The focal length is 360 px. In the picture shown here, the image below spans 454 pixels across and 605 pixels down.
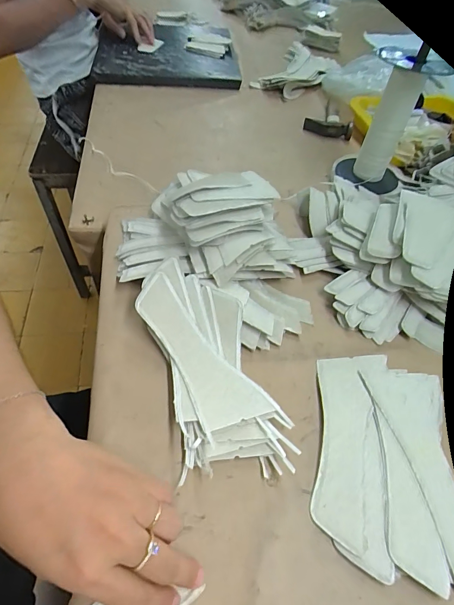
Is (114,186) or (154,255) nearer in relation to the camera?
(154,255)

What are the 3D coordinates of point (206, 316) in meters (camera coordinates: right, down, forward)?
(-0.020, 0.013, 0.347)

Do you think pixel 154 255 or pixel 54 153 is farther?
pixel 54 153

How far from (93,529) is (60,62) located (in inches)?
35.40

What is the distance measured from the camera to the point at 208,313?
0.35 meters

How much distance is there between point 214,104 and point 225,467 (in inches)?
26.21

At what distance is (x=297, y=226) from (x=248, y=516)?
0.34 metres

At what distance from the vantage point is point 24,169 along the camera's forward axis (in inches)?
66.41

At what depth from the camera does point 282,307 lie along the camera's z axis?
38.1 centimetres

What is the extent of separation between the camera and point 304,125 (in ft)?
2.18

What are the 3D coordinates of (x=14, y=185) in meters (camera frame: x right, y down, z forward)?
(-0.988, -0.544, 1.657)

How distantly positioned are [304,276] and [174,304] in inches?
6.45

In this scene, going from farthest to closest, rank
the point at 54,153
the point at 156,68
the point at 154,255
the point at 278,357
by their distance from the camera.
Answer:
1. the point at 54,153
2. the point at 156,68
3. the point at 154,255
4. the point at 278,357

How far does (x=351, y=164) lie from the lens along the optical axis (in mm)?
587

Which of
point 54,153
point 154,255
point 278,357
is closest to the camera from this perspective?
point 278,357

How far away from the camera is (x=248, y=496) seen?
10.92 inches

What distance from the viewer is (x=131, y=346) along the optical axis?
34.3cm

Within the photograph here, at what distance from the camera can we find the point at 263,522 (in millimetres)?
268

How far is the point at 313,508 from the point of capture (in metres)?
0.27

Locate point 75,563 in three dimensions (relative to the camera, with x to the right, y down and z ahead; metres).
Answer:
(-0.080, 0.138, 0.189)

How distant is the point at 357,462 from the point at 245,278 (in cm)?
20.1

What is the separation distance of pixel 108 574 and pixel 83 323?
1145 mm

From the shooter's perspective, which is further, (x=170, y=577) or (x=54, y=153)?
(x=54, y=153)
